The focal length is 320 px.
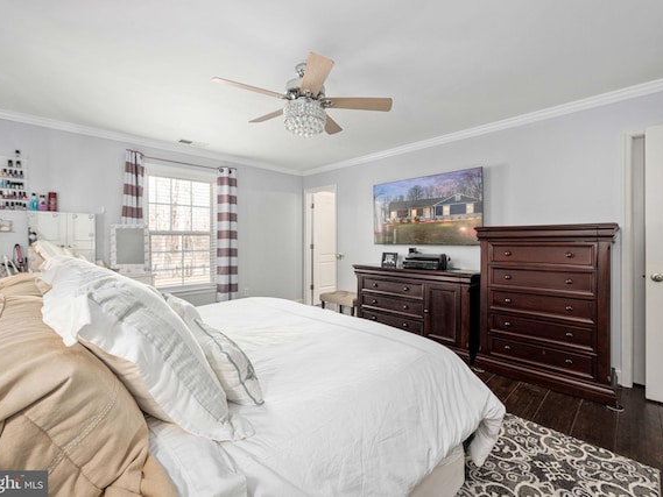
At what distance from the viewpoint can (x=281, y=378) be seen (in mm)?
1245

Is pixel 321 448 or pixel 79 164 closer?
pixel 321 448

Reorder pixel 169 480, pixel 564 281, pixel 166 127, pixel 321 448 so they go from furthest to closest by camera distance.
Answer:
pixel 166 127 → pixel 564 281 → pixel 321 448 → pixel 169 480

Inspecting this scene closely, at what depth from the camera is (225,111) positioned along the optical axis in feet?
10.1

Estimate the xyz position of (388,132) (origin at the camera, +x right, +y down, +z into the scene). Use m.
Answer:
(0.66, -1.33, 3.62)

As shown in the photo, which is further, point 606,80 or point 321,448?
point 606,80

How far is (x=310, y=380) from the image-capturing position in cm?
123

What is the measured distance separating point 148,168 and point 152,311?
3.76 metres

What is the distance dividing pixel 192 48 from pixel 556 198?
329cm

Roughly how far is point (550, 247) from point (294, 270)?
3846mm

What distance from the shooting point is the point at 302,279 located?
5658 millimetres

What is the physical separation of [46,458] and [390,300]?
11.1ft

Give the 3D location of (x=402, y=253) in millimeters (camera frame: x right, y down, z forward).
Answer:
(961, 63, 4259)

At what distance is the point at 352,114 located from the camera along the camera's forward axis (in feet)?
10.2

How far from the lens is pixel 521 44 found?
2005 mm

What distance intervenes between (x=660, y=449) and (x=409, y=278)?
221 cm

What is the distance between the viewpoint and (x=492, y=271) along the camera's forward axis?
2977 millimetres

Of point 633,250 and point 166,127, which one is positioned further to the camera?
point 166,127

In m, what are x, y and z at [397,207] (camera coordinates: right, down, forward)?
(0.89, -0.54, 4.21)

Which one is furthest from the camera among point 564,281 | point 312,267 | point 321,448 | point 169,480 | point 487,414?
point 312,267

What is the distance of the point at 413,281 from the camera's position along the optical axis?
355 cm

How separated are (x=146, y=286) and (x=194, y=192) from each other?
3726mm

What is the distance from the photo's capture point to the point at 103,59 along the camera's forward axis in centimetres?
224
